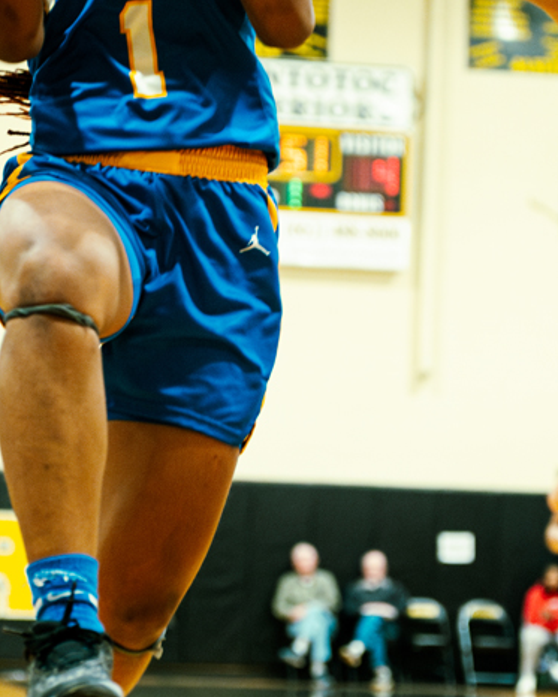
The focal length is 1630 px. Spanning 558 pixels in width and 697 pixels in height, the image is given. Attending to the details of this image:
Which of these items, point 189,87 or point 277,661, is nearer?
point 189,87

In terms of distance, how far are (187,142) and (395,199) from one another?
13309 mm

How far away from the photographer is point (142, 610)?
10.1 ft

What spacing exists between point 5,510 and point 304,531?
113 inches

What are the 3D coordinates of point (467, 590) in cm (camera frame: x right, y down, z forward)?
(183, 235, 1589)

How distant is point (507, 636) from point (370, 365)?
9.66 feet

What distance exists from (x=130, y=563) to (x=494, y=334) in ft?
44.6

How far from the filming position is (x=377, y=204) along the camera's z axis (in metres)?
16.1

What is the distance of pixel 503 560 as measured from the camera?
1597 centimetres

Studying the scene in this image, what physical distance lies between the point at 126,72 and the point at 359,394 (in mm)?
13336

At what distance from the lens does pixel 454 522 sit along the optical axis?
16031 millimetres

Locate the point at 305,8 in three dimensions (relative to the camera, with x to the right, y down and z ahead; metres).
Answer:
(0.05, -0.64, 3.06)

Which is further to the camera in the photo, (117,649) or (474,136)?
(474,136)

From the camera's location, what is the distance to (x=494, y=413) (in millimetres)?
16399

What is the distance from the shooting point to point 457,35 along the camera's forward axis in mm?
16431

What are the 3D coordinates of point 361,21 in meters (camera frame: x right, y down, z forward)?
(0.83, -3.28, 16.24)

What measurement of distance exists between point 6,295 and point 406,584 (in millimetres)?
13542

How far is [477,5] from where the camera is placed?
16437 millimetres

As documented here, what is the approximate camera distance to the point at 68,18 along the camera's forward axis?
2996 millimetres

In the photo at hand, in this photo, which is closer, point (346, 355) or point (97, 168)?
point (97, 168)

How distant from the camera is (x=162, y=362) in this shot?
9.93 feet
